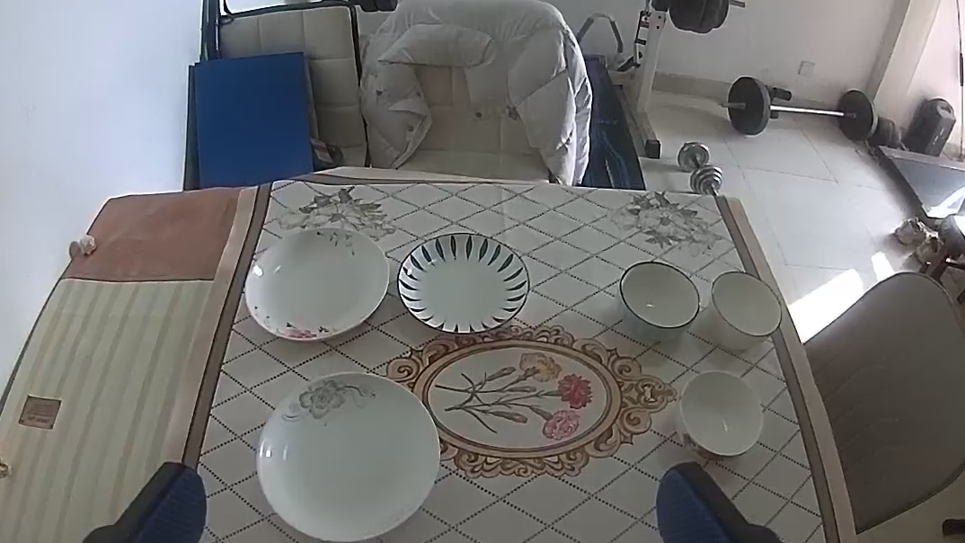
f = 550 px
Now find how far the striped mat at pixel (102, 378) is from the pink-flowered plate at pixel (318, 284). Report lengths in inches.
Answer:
14.4
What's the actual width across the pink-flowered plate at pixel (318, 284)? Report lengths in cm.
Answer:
22.0
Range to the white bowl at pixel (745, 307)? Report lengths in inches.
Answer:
28.9
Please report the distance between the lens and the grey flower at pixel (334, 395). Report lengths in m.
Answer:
0.693
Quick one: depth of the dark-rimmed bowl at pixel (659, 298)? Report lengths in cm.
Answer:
77.7
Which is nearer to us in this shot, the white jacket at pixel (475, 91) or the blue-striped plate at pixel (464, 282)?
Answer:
blue-striped plate
